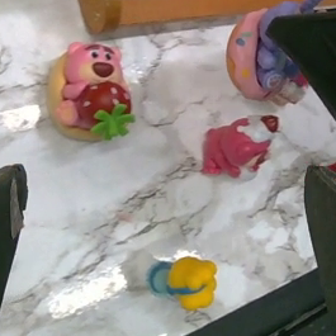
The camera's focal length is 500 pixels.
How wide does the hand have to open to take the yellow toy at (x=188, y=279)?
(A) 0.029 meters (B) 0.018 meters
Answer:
(A)
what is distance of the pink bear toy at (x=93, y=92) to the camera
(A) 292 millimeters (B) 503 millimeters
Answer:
(A)
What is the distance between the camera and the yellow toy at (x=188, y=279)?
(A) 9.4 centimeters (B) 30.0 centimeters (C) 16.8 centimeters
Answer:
(B)
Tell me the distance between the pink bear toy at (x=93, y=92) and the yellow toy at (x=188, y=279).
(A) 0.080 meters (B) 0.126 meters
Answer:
(B)
